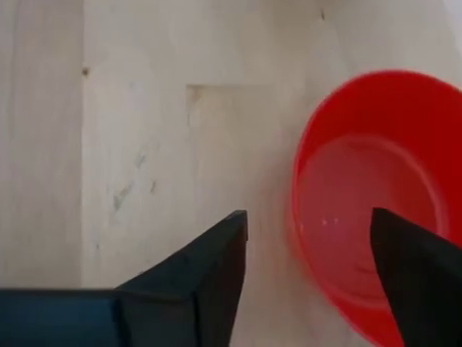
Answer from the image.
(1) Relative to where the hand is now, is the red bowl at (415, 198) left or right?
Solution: right
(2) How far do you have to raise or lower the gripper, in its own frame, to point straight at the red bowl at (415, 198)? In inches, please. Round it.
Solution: down: 1
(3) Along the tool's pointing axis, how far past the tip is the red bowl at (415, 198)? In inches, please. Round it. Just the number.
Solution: 3
